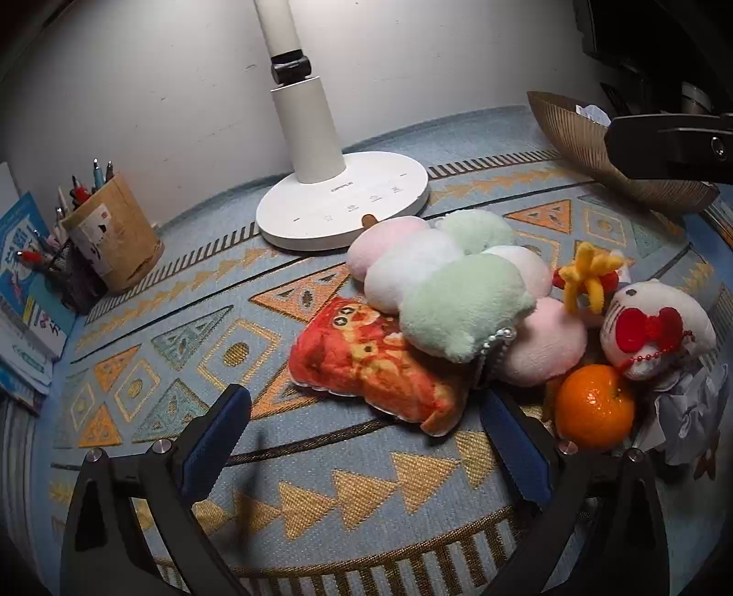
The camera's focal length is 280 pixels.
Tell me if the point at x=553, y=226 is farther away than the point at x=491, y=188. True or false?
False
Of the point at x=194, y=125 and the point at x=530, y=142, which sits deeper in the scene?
point at x=530, y=142
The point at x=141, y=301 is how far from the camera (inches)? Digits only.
8.8
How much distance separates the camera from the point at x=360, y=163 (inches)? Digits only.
10.1
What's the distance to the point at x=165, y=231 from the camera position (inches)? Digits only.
11.9
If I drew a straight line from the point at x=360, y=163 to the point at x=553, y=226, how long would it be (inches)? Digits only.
7.4
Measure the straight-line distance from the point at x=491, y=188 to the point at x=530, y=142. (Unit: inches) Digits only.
6.7
